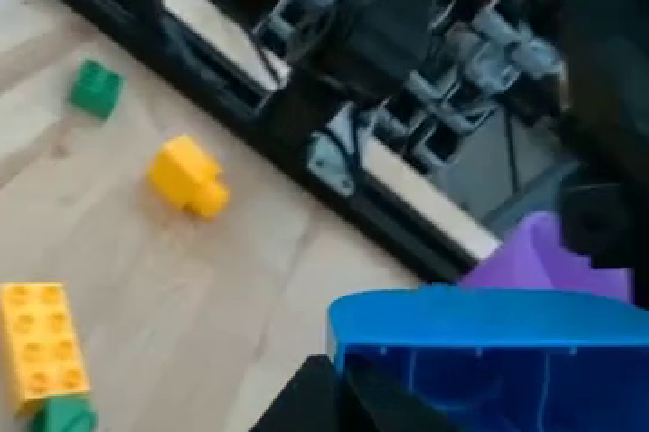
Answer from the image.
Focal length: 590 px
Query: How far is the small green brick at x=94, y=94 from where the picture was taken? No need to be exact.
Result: Approximately 42 cm.
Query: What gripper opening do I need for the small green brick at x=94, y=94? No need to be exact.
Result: Around 3 cm, I'd say.
